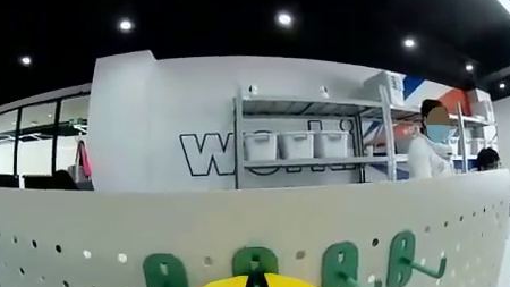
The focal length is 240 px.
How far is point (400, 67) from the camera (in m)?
2.873
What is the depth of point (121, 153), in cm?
222.6
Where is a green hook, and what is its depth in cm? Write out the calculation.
Location: (254, 262)
Opposite edges: (232, 260), (277, 260)
Apparent size = 277 - 232 = 45 px
Real size: about 2.4 cm
Distance = focal length * real size / apparent size = 240 * 2.4 / 45 = 12.8 cm
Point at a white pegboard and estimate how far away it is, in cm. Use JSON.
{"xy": [53, 248], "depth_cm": 11.0}
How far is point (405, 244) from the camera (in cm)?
13.5
